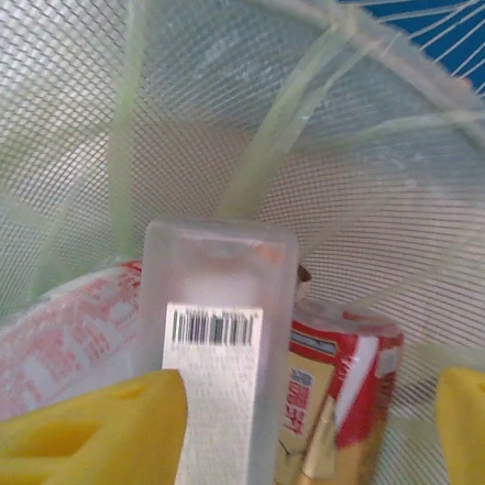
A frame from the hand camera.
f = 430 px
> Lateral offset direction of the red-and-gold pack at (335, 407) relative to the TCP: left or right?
right
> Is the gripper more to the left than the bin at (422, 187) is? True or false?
true
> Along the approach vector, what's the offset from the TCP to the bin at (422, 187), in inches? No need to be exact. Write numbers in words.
four inches
